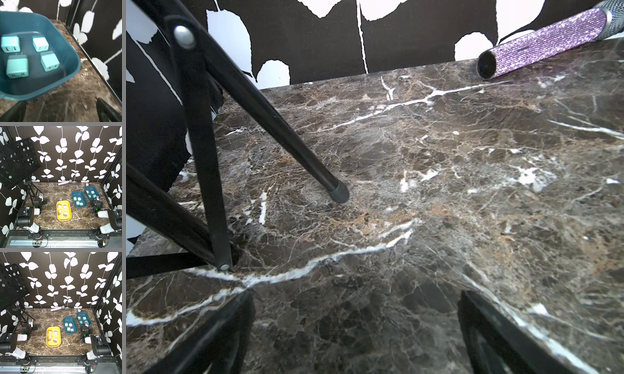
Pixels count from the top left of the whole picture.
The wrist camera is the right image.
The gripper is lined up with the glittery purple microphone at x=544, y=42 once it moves 26.9 centimeters to the right and 12.0 centimeters up.
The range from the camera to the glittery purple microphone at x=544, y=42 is 29.4 centimeters.
